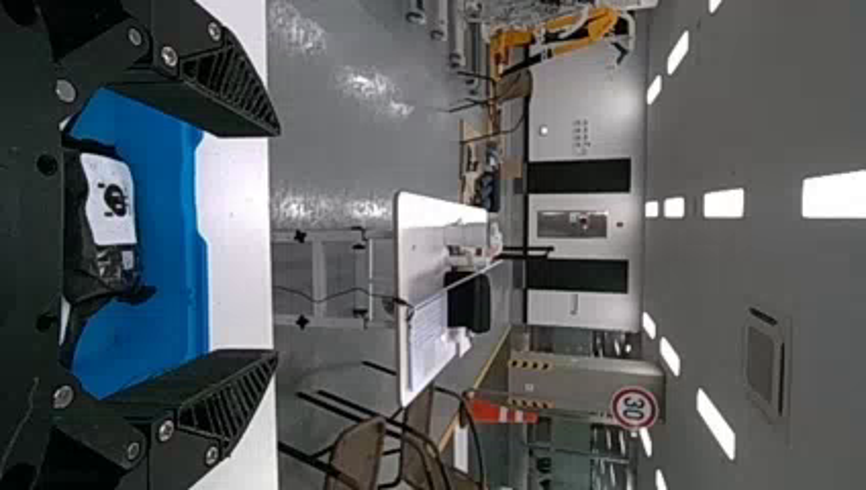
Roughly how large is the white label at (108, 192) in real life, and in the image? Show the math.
True size ≈ 6.6 cm
Opposite edges: (106, 158), (113, 243)
Apparent size = sqrt((113 - 106)^2 + (243 - 158)^2) = 85 px
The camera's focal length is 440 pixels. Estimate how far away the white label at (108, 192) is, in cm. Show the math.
Distance from the camera = focal length * true size / apparent size = 440 * 6.6 / 85 = 34.2 cm
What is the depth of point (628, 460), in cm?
949.1
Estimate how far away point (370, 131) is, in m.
2.661
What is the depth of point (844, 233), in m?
2.702
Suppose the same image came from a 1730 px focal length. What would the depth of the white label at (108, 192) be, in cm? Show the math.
Distance from the camera = focal length * true size / apparent size = 1730 * 6.6 / 85 = 134.3 cm
